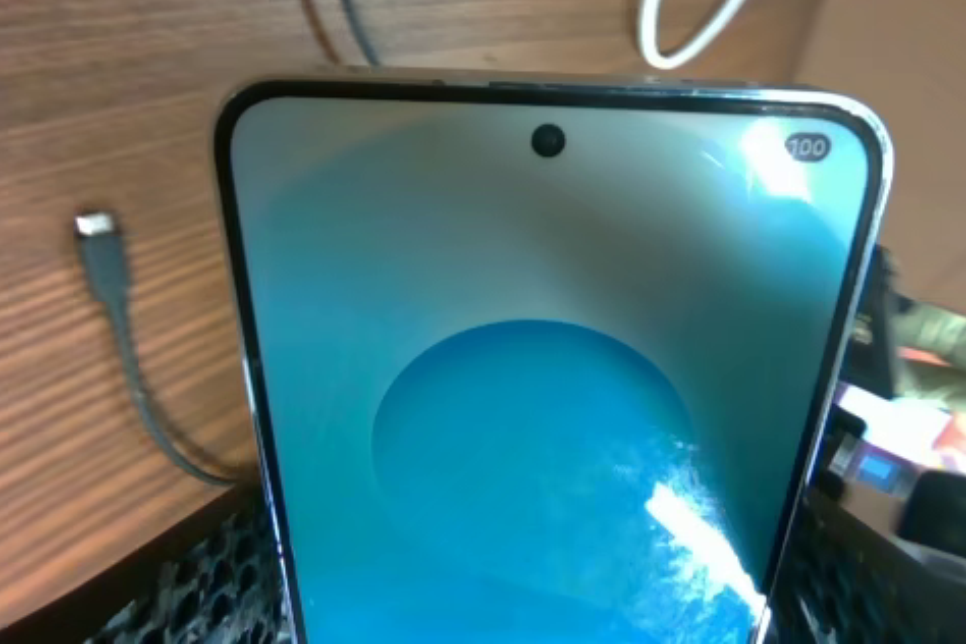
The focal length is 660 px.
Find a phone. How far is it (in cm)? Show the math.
Pixel: (551, 257)
Opposite edges: (245, 358), (838, 358)
Span in the image = 838 − 245 = 593 px
Physical span ≈ 7.2 cm
Depth = focal length × physical span / span in the image = 660 × 7.2 / 593 = 8.0 cm
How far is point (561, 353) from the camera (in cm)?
8.0
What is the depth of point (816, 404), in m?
0.082
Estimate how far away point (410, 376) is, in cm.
8.2
